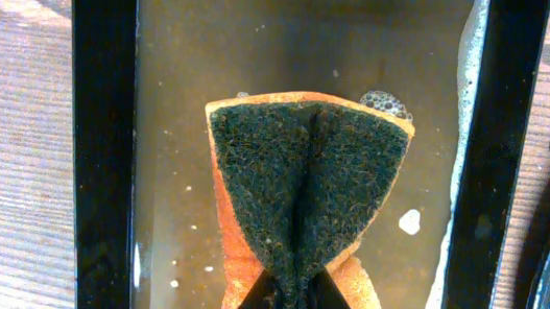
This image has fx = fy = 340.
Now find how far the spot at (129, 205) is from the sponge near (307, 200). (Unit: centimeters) 13.3 cm.
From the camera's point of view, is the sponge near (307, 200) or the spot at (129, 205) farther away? The spot at (129, 205).
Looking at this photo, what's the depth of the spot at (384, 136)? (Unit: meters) 0.091 m.
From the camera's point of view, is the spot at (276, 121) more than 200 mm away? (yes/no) No.
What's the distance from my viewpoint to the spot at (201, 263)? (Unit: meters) 0.191 m.
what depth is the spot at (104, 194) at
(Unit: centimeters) 16.8 cm.
